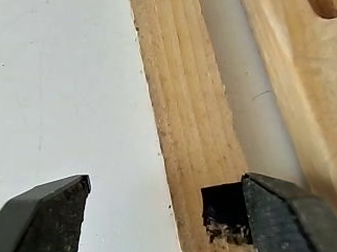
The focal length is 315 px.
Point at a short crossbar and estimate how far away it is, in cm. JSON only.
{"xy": [178, 89], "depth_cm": 11.6}
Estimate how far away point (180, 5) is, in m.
0.13
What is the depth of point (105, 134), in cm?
12.2
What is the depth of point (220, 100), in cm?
11.3
